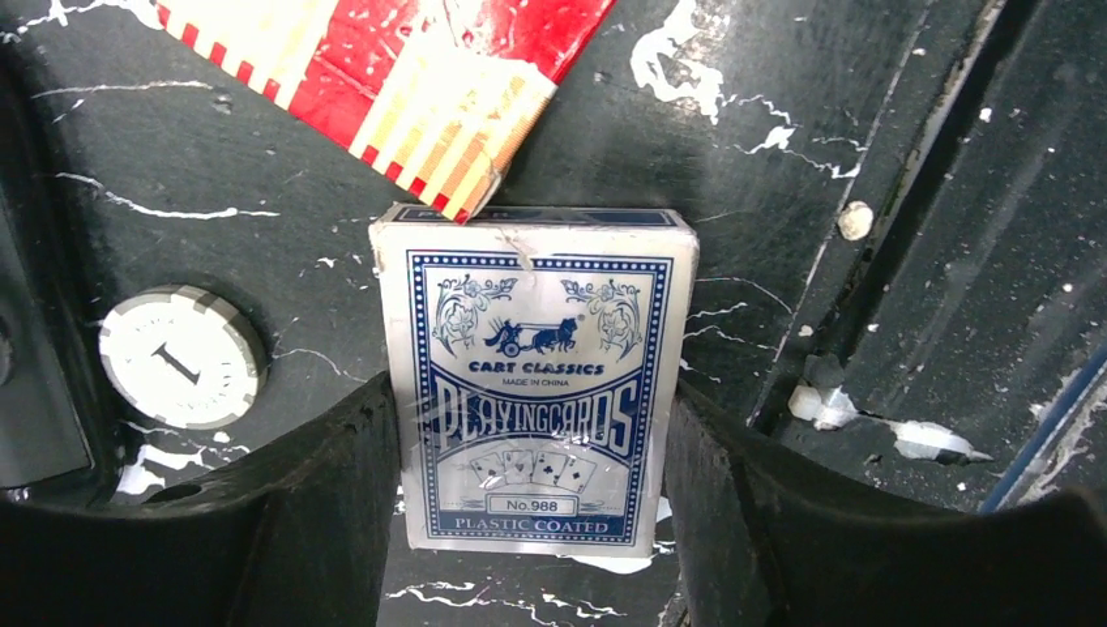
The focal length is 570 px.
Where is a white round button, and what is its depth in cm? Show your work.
Position in the image: (182, 357)
Edges: (107, 316), (257, 396)
Apparent size = sqrt((257 - 107)**2 + (396 - 316)**2) = 170 px
Actual size ~ 4.0 cm
Distance from the camera = focal length * actual size / apparent size = 570 * 4.0 / 170 = 13.4 cm
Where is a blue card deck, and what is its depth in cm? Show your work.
Position in the image: (535, 393)
Edges: (392, 378), (675, 385)
Apparent size = sqrt((675 - 392)**2 + (385 - 378)**2) = 283 px
Actual size ~ 6.4 cm
Distance from the camera = focal length * actual size / apparent size = 570 * 6.4 / 283 = 12.9 cm
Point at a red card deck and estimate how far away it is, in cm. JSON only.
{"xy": [393, 54], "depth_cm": 9.8}
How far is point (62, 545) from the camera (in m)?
0.042
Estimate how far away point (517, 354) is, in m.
0.123
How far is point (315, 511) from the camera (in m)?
0.080
